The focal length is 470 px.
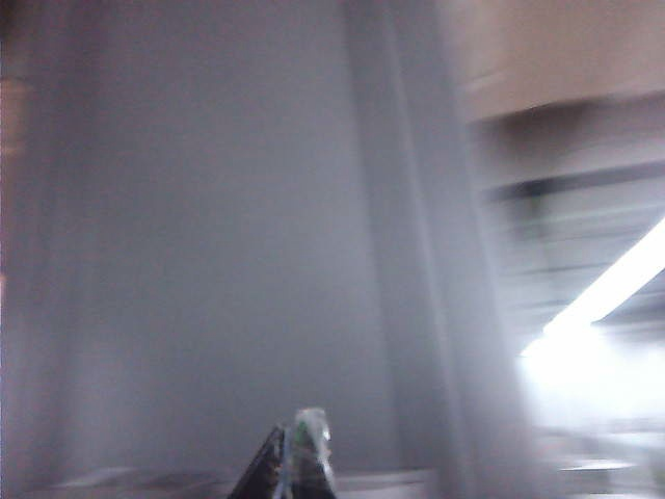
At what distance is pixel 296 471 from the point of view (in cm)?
8.1

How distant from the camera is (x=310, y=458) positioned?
0.272 feet

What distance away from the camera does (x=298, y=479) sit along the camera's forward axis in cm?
7.9

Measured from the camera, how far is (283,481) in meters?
0.081

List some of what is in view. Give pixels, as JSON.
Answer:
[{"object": "grey wall", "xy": [208, 259]}]
